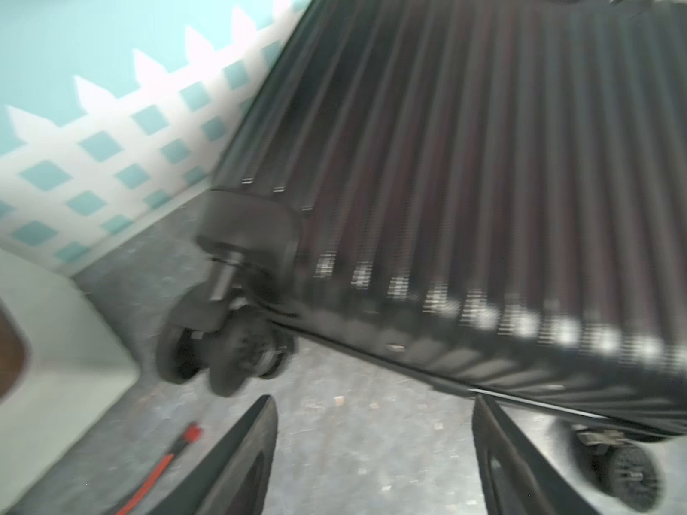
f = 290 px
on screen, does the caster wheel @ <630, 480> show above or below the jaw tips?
below

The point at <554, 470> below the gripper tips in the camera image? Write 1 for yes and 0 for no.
1

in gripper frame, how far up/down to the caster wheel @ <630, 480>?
down: 20.3 centimetres

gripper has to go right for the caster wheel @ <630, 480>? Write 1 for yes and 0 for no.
1

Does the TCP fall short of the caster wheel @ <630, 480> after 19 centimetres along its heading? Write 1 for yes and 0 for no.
0

